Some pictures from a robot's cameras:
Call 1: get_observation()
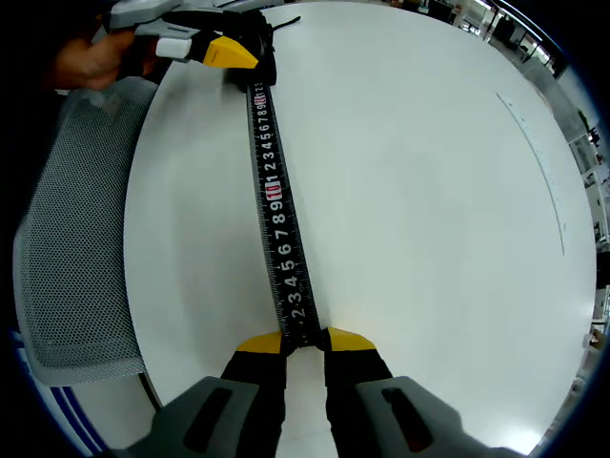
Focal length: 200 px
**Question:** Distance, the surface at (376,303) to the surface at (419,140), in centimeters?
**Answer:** 14.5 cm.

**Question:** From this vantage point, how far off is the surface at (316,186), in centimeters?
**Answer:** 14.5 cm.

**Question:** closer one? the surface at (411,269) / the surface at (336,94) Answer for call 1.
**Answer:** The surface at (411,269).

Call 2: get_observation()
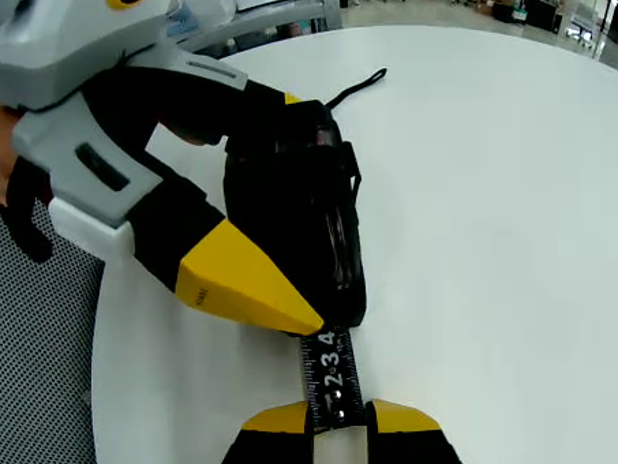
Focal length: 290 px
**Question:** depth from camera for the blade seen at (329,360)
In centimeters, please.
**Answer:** 11.2 cm.

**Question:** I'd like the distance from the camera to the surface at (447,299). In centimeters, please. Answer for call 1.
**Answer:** 12.3 cm.

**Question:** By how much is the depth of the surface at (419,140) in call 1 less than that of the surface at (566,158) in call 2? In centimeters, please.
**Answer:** 2.3 cm.

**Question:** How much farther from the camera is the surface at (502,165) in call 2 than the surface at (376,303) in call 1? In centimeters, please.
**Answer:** 4.7 cm.

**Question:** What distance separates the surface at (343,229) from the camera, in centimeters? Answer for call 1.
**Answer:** 13.8 cm.

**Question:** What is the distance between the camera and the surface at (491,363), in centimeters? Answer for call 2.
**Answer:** 10.9 cm.

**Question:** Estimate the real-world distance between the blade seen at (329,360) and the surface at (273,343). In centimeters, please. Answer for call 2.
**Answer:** 3.8 cm.

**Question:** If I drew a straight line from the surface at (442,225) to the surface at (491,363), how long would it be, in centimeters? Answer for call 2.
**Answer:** 8.4 cm.

